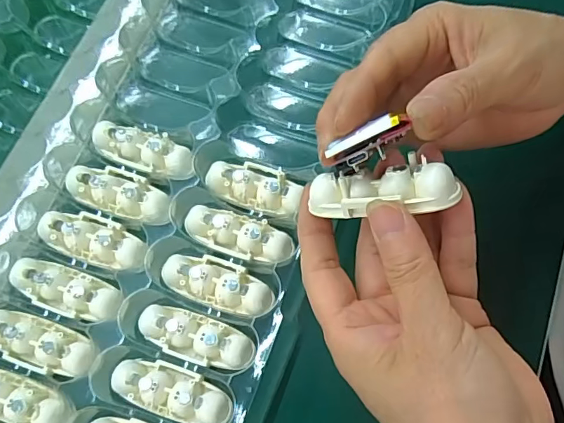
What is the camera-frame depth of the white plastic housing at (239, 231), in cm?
26.7
